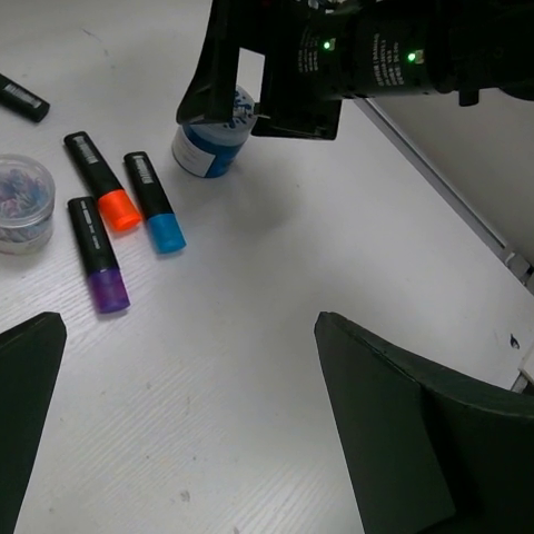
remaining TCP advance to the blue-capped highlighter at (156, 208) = 20.9 cm
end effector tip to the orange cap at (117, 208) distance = 25.1 cm
